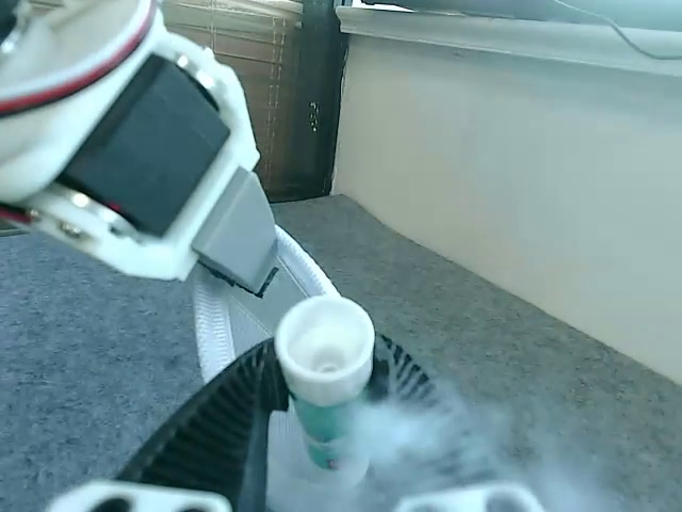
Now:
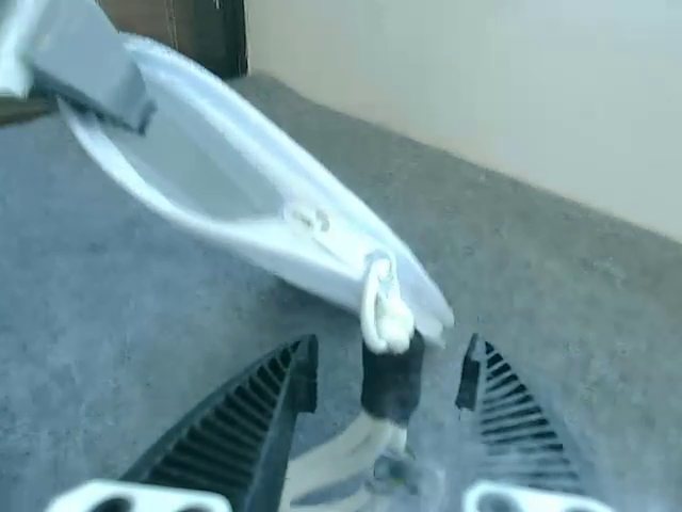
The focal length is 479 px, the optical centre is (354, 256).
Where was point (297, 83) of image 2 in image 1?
[377, 208]
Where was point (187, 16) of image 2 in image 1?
[285, 137]
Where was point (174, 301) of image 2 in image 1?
hidden
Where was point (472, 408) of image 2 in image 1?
on the gripper
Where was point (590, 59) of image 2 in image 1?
out of view
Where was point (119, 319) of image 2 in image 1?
hidden
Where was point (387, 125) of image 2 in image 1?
[463, 262]
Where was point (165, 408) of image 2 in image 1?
out of view
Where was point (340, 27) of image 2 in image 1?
[428, 165]
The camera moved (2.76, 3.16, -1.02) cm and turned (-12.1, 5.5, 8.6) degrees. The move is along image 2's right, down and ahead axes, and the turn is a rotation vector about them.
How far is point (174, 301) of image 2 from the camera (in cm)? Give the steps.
Match in image 1: hidden, so can't triangulate
Estimated depth ≈ 32.4 cm
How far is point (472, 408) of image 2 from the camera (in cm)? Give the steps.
Match in image 1: it moves with the camera, so can't triangulate
Estimated depth ≈ 9.8 cm
